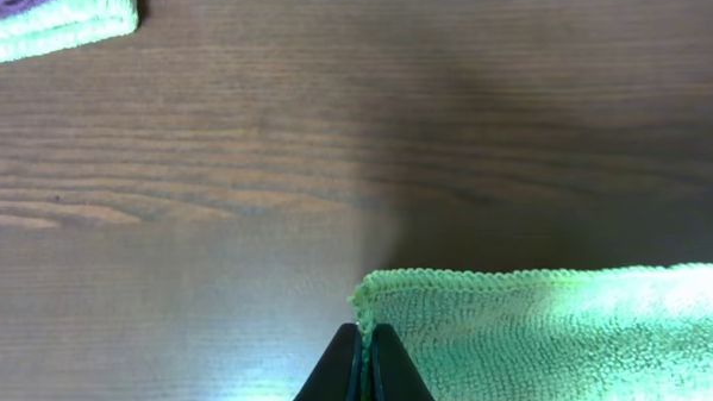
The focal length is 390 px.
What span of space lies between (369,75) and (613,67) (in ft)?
0.658

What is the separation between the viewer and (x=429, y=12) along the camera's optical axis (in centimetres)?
31.9

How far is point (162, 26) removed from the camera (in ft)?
1.039

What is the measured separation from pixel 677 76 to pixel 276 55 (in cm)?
32.8

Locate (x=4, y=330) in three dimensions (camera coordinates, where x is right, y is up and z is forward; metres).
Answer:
(-0.255, -0.094, 0.281)

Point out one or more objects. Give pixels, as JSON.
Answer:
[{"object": "cloth", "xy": [551, 337]}]

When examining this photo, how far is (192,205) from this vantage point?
295 mm

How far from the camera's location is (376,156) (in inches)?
11.82

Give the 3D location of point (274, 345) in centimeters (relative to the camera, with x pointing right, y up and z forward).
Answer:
(-5.9, -10.5, 27.9)

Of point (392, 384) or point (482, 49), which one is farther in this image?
point (482, 49)

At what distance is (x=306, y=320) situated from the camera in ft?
0.925

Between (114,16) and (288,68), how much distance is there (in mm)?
135

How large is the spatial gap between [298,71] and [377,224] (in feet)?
0.450

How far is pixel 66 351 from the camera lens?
0.915ft

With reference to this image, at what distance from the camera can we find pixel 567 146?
0.989 feet

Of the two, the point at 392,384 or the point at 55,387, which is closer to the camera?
the point at 392,384

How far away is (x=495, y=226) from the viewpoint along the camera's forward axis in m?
0.292

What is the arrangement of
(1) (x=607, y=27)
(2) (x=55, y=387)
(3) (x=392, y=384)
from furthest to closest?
(1) (x=607, y=27) > (2) (x=55, y=387) > (3) (x=392, y=384)
